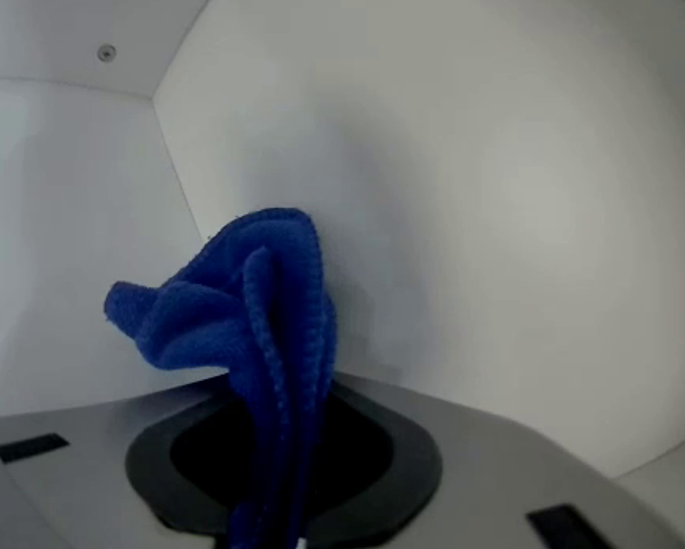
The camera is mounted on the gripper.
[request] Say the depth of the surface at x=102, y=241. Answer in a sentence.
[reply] The distance between the lens and the surface at x=102, y=241 is 98mm.
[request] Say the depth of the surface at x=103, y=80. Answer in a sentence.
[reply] The distance between the lens and the surface at x=103, y=80 is 97mm.
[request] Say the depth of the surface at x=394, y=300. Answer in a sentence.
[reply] The distance between the lens and the surface at x=394, y=300 is 94mm.
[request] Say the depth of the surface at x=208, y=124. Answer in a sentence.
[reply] The distance between the lens and the surface at x=208, y=124 is 122mm.
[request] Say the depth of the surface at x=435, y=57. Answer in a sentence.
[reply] The distance between the lens and the surface at x=435, y=57 is 64mm.
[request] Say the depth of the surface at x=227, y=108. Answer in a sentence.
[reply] The distance between the lens and the surface at x=227, y=108 is 111mm.
